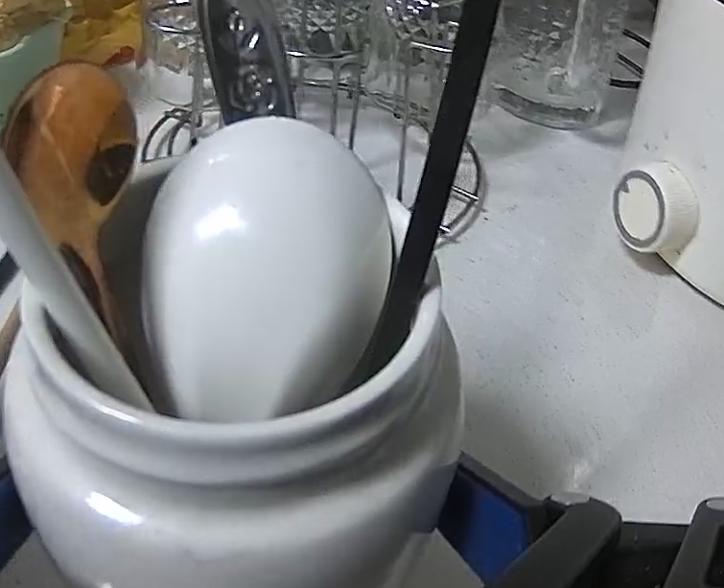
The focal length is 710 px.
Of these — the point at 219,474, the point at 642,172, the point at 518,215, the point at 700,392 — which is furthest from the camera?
the point at 518,215

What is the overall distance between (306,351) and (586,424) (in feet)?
0.60

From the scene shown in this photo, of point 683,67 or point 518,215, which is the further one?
point 518,215

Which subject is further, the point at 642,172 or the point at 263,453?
the point at 642,172

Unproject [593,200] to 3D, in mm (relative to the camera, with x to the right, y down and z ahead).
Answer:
(121, -47, 354)

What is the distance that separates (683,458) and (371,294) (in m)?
0.19

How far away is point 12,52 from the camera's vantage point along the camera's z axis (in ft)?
0.98

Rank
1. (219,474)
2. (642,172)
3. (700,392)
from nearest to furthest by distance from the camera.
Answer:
(219,474)
(700,392)
(642,172)

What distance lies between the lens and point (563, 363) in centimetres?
26.9

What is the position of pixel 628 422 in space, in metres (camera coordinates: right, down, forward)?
(0.101, 0.047, 0.250)

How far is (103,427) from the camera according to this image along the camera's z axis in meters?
0.08

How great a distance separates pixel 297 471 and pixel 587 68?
12.87 inches

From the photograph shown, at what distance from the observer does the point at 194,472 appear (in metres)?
0.08

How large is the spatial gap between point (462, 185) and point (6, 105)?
0.776 ft

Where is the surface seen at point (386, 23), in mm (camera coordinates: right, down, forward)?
(15, -129, 324)

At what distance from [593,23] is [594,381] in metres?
0.18

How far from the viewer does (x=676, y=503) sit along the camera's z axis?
0.23 m

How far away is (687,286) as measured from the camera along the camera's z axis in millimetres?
311

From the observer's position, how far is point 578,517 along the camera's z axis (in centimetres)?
8.7

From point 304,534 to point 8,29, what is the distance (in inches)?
12.21

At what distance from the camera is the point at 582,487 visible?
22.7 centimetres

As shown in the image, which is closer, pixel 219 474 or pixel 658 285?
pixel 219 474

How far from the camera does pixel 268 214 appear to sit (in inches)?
3.79
